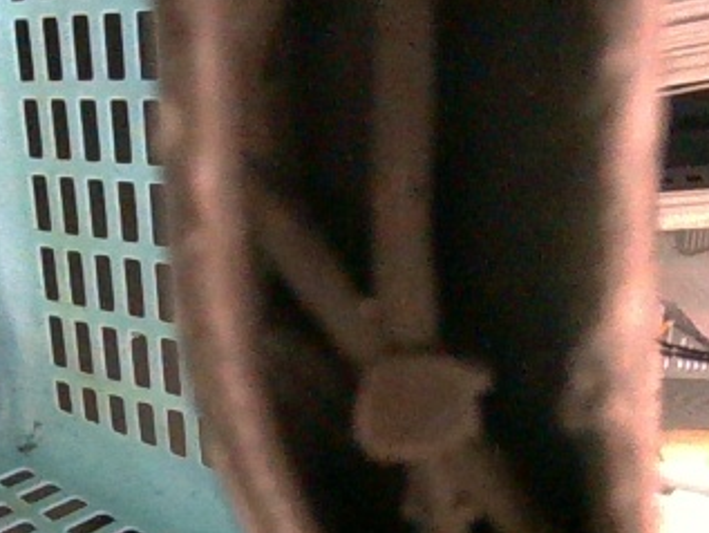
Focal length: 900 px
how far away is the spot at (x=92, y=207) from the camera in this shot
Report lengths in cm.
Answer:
30.3 centimetres
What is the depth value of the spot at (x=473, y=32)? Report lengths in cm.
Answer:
6.8 centimetres
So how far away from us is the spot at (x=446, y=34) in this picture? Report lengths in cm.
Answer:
6.8 centimetres
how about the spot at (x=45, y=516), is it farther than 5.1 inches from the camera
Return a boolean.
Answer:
true
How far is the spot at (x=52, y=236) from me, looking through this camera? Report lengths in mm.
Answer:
316 millimetres
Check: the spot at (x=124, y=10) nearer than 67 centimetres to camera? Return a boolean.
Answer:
true
